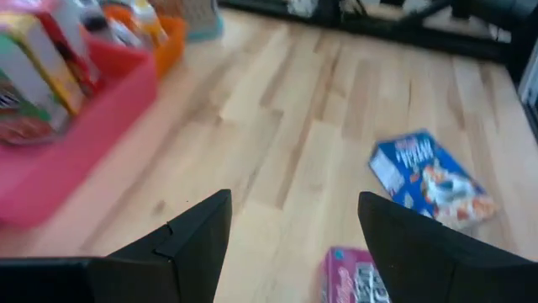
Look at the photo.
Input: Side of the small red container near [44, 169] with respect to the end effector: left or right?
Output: Looks like left.
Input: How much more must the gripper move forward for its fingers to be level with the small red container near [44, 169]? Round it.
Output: 0.14 meters.
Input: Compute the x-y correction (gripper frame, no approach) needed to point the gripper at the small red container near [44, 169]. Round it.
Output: The gripper should go 0.23 meters to the left and 0.05 meters down.
